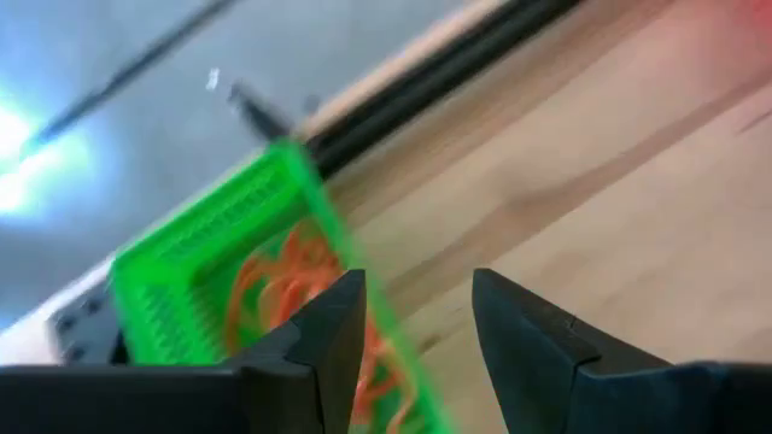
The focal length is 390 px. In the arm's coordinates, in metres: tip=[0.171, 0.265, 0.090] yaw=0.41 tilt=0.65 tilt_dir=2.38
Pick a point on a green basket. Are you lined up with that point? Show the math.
Green basket: at (175, 270)
Where the gripper would land if lowered vertically: (463, 301)
Gap right in the image ≈ -0.153 m
Gap up in the image ≈ 0.017 m
Image right, in the arm's axes = (cos(yaw), sin(yaw)) = (cos(0.41), sin(0.41)) = (0.917, 0.399)
Image up, in the arm's axes = (-sin(yaw), cos(yaw)) = (-0.399, 0.917)
Move = gap right × image right + gap up × image up = -0.153 × (0.917, 0.399) + 0.017 × (-0.399, 0.917) = (-0.147, -0.045) m
Target = tip + move = (0.171, 0.265) + (-0.147, -0.045) = (0.024, 0.220) m
Length of the move = √((-0.147)² + (-0.045)²) = 0.154 m
Lined up (within 0.02 m)? 0.154 ≥ 0.02, so no
